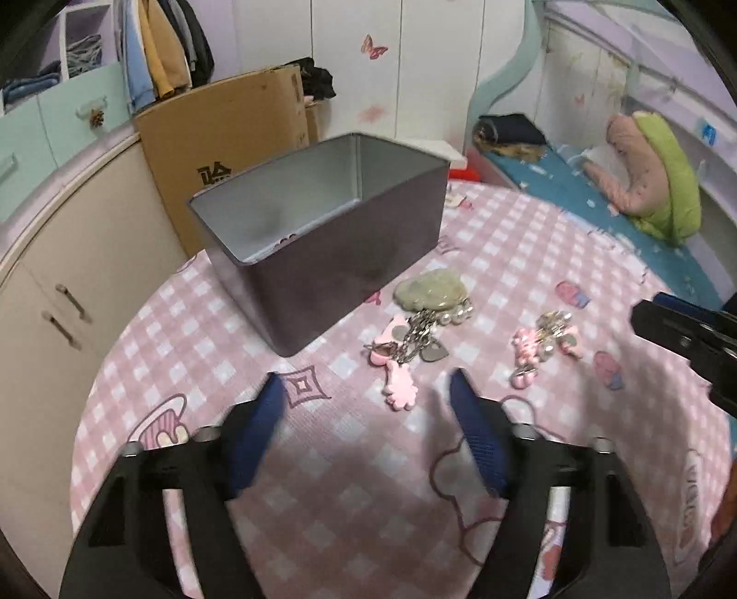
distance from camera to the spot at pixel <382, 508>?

10.2 centimetres

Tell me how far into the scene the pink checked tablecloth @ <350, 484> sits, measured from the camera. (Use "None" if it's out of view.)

11.0 centimetres

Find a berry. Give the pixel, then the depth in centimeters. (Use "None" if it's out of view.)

None

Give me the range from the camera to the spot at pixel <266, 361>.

15.2 centimetres

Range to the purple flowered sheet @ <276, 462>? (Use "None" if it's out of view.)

None

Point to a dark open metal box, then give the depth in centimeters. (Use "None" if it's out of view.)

<323, 239>, 12.1 centimetres

